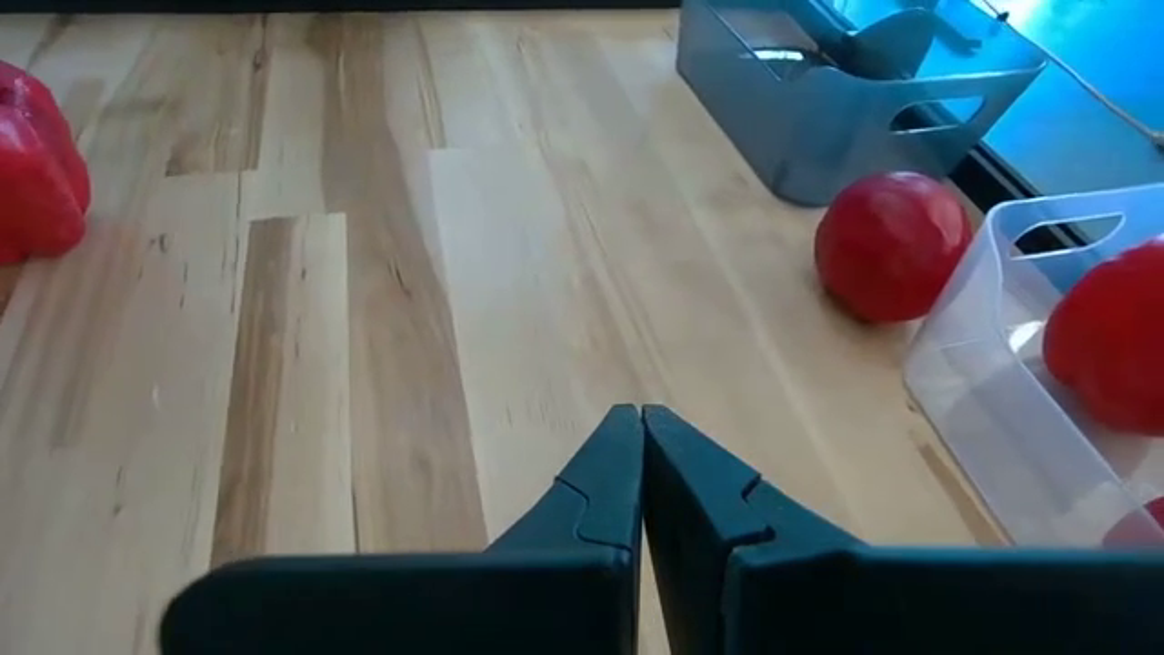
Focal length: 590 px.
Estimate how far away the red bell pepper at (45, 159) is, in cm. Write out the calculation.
Actual size ≈ 7.0 cm
Endpoints: (45, 88), (45, 255)
Apparent size = 255 - 88 = 167 px
Distance from the camera = focal length * actual size / apparent size = 590 * 7.0 / 167 = 24.7 cm
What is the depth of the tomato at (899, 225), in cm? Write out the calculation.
Actual size ≈ 6.6 cm
Endpoints: (848, 309), (928, 179)
Apparent size = sqrt((928 - 848)^2 + (309 - 179)^2) = 153 px
Distance from the camera = focal length * actual size / apparent size = 590 * 6.6 / 153 = 25.5 cm
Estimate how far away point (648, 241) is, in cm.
30.7
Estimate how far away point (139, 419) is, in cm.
21.6
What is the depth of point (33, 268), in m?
0.252
